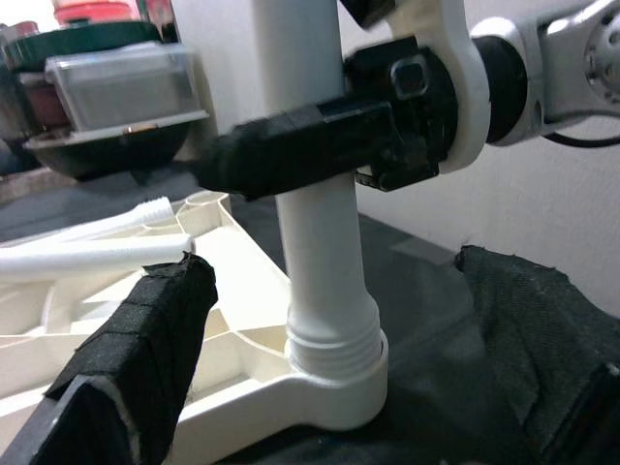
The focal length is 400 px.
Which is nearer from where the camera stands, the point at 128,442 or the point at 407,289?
the point at 128,442

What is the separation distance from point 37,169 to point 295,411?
1096mm

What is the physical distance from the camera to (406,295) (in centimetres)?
34.4

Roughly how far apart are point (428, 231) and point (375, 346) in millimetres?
243

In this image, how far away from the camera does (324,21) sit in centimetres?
15.1

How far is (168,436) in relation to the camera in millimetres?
77

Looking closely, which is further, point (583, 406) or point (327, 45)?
point (327, 45)

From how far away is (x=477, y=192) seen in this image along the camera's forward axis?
0.37 metres

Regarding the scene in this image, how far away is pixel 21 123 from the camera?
0.98m

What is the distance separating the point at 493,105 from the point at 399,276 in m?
0.23

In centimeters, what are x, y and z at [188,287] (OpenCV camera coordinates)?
(-2.7, 1.1, 8.6)

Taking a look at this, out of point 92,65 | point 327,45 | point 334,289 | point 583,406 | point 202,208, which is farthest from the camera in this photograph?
point 92,65

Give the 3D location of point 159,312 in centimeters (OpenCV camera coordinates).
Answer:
(-2.9, 1.4, 7.3)

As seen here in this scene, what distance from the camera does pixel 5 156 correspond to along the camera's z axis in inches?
38.26

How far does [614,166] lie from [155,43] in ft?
2.82

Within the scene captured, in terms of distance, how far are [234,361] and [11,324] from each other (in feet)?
0.69

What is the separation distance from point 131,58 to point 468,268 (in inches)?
34.29

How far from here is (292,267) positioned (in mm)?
201

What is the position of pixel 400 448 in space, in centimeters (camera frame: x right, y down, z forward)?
(4.8, 11.4, 21.0)

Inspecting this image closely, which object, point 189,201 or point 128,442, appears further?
point 189,201

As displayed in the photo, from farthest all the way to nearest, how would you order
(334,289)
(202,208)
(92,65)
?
(92,65) > (202,208) > (334,289)

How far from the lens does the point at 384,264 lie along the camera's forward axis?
398mm

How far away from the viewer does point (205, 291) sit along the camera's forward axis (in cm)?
9.7
